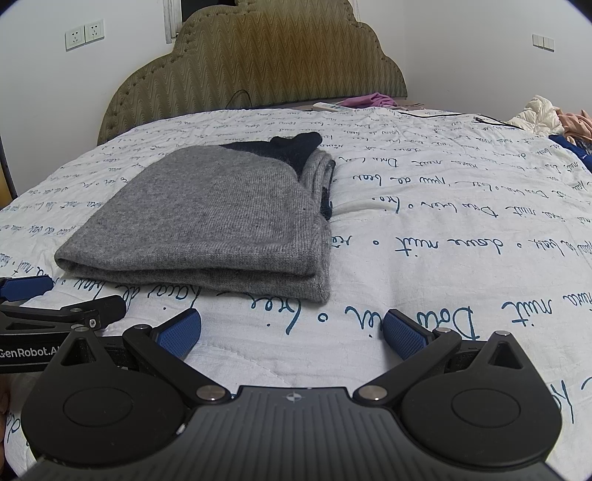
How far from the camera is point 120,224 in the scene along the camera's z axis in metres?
0.184

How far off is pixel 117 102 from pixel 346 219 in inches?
42.57

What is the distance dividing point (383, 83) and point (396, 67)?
0.243 m

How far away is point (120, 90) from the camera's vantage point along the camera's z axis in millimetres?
779

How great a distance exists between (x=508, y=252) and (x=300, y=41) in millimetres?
1454

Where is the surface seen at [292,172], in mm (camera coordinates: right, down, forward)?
(-1, -58, 205)

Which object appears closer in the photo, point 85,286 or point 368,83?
point 85,286

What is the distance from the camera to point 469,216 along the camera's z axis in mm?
210

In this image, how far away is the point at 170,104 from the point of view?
934mm

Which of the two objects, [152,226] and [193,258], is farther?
[152,226]

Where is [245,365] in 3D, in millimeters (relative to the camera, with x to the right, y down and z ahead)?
(-23, 54, 121)

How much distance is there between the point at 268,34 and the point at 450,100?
54.44 inches

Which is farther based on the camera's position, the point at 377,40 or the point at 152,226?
the point at 377,40

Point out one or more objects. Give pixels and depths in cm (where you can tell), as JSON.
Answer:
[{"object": "sweater", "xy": [207, 229], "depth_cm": 16.4}, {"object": "cable", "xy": [441, 116]}]

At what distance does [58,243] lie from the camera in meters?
0.209

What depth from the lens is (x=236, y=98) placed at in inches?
43.33

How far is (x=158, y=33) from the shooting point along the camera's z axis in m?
0.780

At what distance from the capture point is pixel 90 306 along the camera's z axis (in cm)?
10.5
